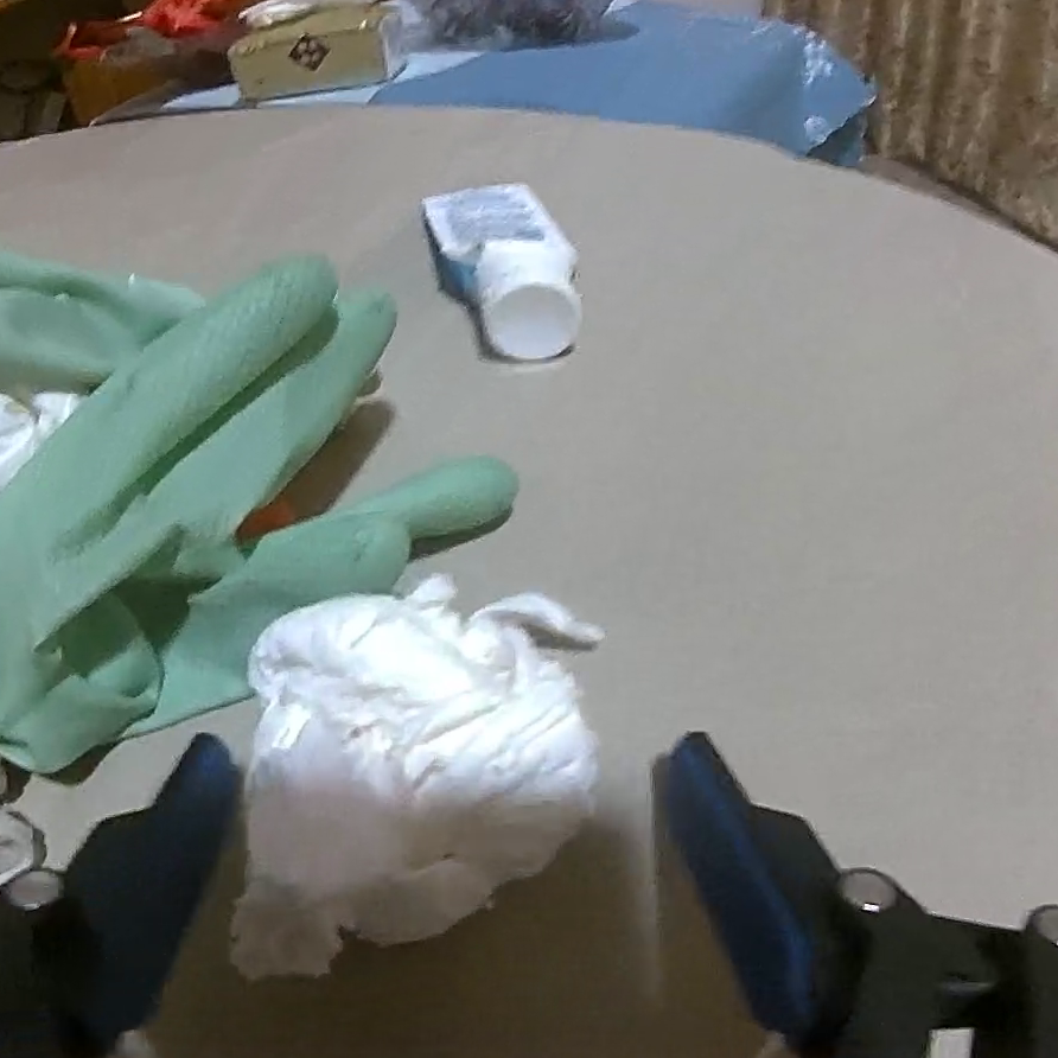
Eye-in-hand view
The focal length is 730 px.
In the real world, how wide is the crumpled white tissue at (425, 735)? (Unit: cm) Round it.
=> 5 centimetres
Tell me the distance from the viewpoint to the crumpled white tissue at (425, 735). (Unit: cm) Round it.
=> 10 centimetres
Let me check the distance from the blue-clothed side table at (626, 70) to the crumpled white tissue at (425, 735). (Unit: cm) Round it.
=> 53 centimetres
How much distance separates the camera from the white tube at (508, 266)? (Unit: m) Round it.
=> 0.20 metres
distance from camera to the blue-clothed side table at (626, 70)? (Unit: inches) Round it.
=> 17 inches
